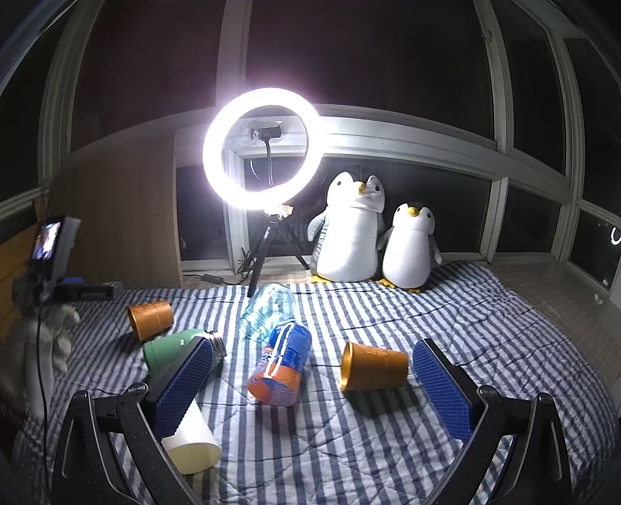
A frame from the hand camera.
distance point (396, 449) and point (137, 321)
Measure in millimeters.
I'd say 452 millimeters.
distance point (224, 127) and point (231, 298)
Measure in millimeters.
I'd say 363 millimeters.
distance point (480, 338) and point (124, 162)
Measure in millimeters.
I'd say 924 millimeters.
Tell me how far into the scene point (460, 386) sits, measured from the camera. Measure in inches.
The depth is 2.7 inches.
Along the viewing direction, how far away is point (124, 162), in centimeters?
Depth: 44.1 centimeters.
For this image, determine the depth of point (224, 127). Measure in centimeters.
Roughly 34.9 centimeters from the viewpoint.
